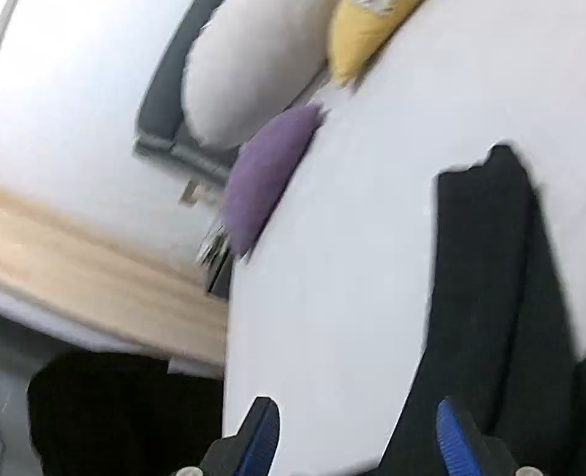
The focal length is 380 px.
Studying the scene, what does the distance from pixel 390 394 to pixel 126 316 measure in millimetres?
1648

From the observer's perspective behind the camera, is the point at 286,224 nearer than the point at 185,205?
Yes

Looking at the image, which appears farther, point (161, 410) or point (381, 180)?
point (161, 410)

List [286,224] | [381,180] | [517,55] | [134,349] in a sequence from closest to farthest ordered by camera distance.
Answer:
[517,55] → [381,180] → [286,224] → [134,349]

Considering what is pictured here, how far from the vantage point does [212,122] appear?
1.278m

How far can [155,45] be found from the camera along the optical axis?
63.04 inches

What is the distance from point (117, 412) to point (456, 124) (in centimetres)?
126.4

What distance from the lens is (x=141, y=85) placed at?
1691 millimetres

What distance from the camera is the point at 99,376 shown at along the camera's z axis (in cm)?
114.1

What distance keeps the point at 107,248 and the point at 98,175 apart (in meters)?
0.403

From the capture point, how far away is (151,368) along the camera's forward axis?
1.280 m

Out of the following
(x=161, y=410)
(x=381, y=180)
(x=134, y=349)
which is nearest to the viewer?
(x=381, y=180)

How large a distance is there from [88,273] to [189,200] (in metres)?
0.670

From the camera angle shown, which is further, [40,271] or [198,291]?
[198,291]

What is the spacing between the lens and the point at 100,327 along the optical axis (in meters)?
1.534

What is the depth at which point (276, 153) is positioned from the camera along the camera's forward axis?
892mm

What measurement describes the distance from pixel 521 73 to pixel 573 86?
73 mm

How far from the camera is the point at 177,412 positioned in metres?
1.199

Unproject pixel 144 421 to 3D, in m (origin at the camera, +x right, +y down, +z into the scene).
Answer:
(-0.536, 0.594, 1.117)

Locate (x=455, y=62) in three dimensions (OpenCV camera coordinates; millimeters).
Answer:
(183, -223, 394)

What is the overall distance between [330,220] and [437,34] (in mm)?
327

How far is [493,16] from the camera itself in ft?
1.170

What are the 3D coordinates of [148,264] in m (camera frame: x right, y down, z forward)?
(-0.808, 0.118, 2.000)
